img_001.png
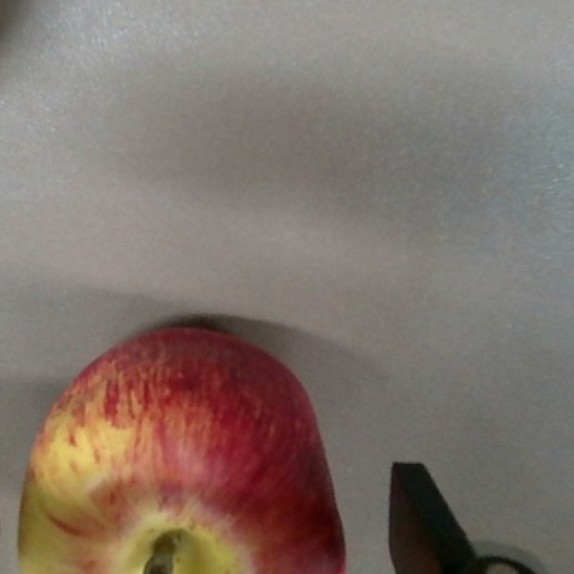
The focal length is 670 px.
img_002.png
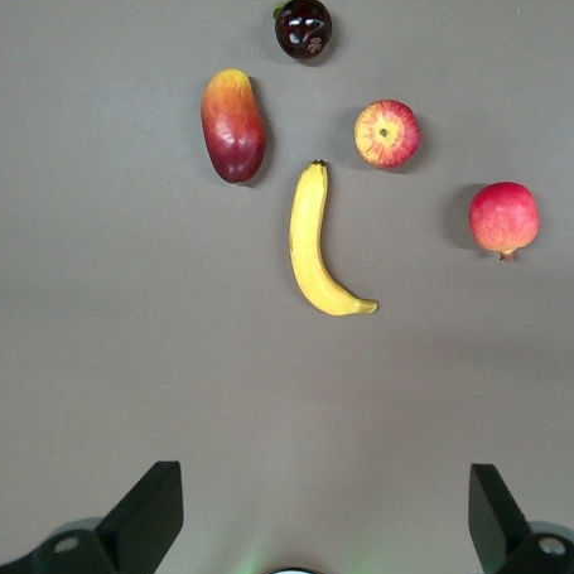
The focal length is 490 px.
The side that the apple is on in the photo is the right.
